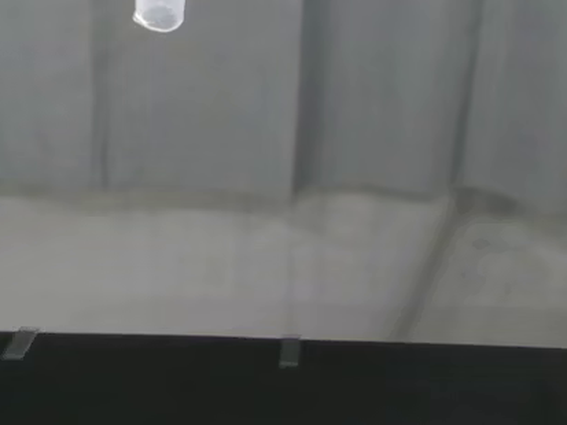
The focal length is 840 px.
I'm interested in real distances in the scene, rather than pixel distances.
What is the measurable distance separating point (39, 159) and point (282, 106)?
1.011 feet

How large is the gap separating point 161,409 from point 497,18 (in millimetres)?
590

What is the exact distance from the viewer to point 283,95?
1.012 m

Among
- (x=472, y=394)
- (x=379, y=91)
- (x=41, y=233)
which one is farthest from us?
(x=41, y=233)

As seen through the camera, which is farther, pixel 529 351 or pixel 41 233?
pixel 41 233

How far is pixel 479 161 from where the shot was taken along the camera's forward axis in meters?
1.070

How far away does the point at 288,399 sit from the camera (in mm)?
736

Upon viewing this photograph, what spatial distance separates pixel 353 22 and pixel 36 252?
520mm

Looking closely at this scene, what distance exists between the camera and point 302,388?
0.750 m

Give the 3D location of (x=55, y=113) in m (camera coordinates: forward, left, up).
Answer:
(1.030, 0.271, 0.120)

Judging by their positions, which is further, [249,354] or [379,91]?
[379,91]

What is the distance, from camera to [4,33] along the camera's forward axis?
985 millimetres

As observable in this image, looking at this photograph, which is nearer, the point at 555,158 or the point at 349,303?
the point at 555,158

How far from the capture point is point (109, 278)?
1.169m

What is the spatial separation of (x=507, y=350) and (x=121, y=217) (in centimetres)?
55.1

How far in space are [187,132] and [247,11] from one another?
6.70 inches

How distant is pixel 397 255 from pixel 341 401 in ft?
1.487

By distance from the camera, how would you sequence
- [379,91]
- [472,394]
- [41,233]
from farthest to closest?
1. [41,233]
2. [379,91]
3. [472,394]

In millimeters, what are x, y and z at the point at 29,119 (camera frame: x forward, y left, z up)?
(1035, 303, 112)

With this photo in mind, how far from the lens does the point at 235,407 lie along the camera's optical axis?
72.7 centimetres

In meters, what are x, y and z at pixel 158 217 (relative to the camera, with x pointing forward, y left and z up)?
(1.128, 0.165, -0.006)

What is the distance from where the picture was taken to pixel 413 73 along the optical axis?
100.1 cm

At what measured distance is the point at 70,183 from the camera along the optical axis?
1.077m
